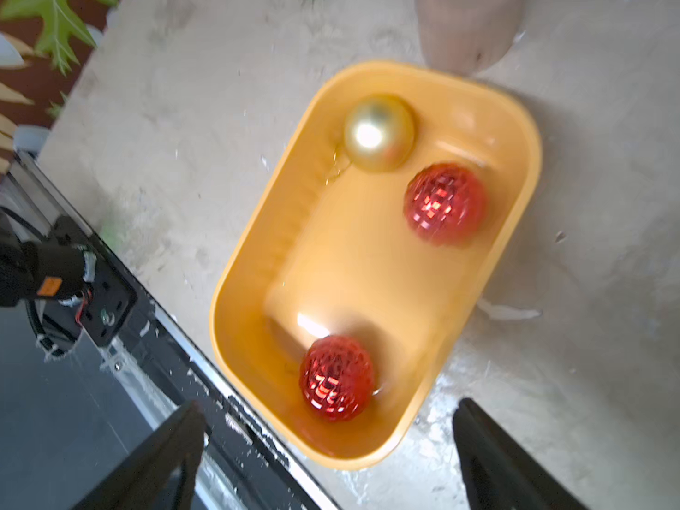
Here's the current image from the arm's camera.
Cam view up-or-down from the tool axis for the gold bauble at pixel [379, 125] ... Up
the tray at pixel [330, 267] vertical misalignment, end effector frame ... 5.5 centimetres down
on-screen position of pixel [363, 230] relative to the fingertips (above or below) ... Above
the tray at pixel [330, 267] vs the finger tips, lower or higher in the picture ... Higher
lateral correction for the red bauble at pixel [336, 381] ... 0.5 centimetres right
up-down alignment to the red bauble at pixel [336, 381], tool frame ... 8.6 centimetres down
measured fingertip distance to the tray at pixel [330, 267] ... 18.3 centimetres
